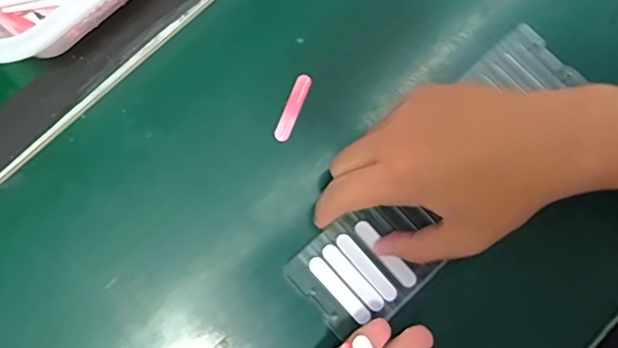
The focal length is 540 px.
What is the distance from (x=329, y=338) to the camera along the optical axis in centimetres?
36.0

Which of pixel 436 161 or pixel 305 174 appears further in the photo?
pixel 305 174

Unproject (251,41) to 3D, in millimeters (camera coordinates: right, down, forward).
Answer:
(-43, -97, 393)

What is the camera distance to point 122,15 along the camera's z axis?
38.5 cm

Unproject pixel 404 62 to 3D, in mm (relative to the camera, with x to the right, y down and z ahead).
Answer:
(69, -82, 406)

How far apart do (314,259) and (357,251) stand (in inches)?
1.13

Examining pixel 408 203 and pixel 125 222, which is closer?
pixel 408 203

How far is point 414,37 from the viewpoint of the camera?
1.347ft

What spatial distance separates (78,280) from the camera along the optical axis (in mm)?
352

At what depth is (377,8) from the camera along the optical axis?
0.41 meters

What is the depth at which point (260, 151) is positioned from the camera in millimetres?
382

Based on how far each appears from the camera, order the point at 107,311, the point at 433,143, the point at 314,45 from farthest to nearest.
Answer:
the point at 314,45, the point at 107,311, the point at 433,143

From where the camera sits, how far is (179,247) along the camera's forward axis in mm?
365

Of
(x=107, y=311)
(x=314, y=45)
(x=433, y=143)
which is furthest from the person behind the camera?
(x=314, y=45)

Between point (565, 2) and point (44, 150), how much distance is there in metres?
0.40

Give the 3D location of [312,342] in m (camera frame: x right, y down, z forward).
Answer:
(0.001, 0.108, 0.360)

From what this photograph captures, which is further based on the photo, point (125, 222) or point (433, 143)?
point (125, 222)

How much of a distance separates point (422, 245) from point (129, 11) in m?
0.26

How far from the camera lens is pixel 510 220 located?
0.31m

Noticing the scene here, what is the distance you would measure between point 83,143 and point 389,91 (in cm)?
22.2

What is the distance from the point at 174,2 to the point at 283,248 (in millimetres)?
195

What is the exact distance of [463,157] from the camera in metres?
0.30

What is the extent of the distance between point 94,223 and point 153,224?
40 mm
